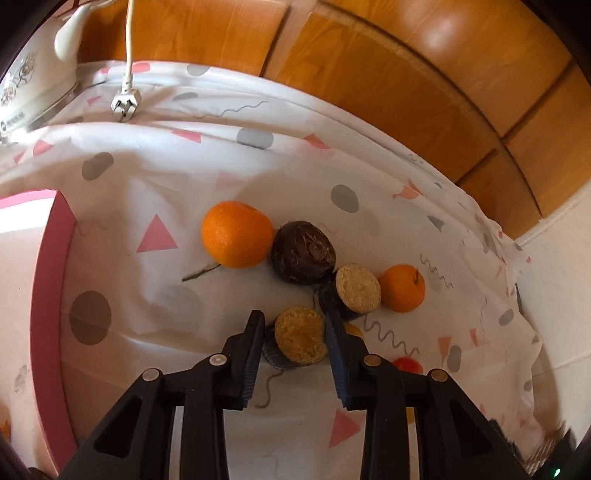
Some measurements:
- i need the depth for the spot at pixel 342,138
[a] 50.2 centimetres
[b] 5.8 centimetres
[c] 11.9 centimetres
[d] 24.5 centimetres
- [d] 24.5 centimetres
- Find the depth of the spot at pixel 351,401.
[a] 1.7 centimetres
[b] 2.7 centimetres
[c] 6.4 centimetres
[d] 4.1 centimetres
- [c] 6.4 centimetres
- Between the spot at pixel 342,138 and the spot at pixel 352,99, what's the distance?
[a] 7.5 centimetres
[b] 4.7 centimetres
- [a] 7.5 centimetres
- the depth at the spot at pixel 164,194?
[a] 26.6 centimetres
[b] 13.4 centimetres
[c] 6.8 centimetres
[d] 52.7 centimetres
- [b] 13.4 centimetres
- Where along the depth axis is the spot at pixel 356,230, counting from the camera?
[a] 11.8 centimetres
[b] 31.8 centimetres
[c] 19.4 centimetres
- [c] 19.4 centimetres
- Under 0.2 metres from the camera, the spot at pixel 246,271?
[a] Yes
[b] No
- [a] Yes
